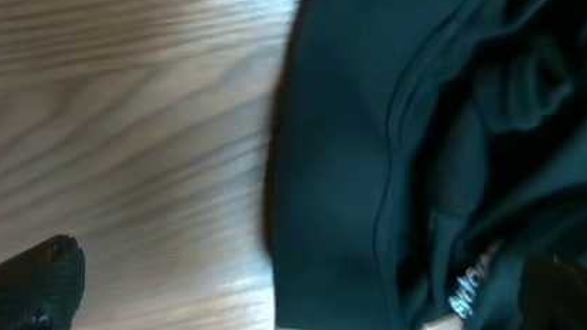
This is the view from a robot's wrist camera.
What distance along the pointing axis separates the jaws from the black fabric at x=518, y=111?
102 mm
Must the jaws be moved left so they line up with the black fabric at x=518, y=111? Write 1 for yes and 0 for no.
0
